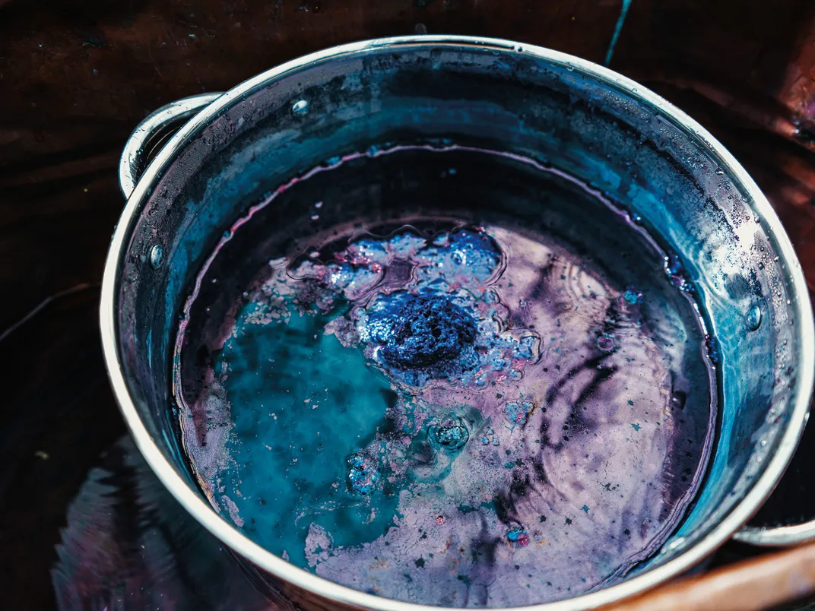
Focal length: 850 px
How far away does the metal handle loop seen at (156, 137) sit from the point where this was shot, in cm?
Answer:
44.2
